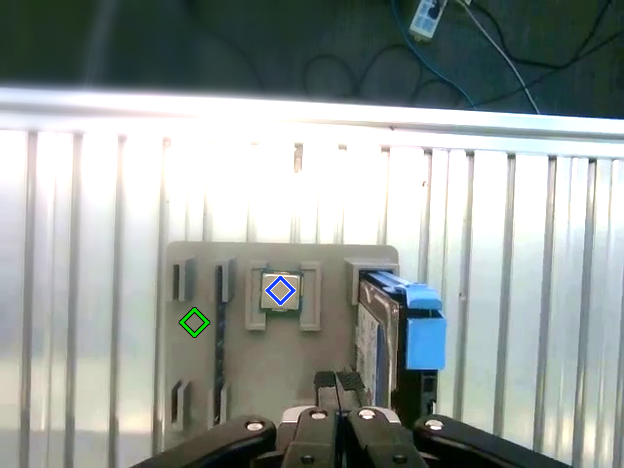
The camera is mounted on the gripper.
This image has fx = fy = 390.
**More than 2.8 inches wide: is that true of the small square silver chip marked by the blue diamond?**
no

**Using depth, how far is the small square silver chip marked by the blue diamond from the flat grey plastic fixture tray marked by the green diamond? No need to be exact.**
3 inches

